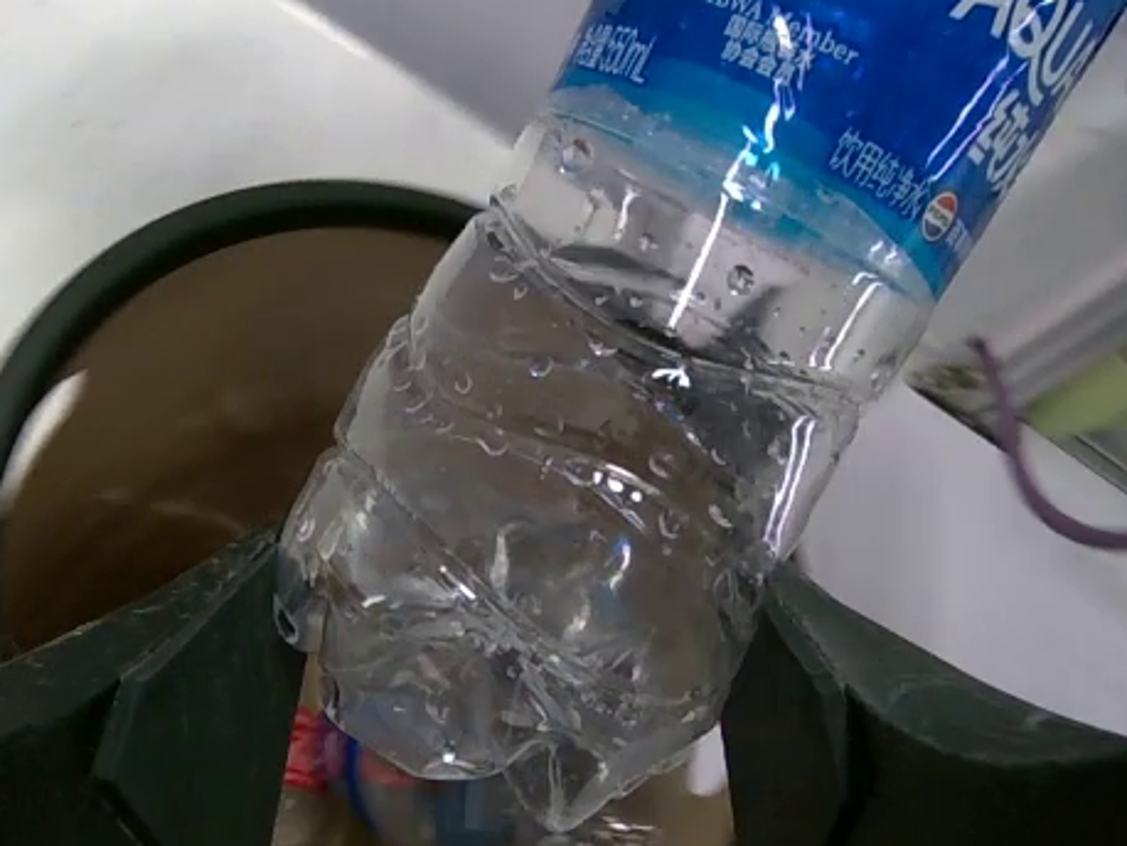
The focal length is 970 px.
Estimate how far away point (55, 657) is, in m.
0.091
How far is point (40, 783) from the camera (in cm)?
7.1
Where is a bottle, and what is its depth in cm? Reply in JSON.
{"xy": [589, 475], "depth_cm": 11.6}
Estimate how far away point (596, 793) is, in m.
0.120
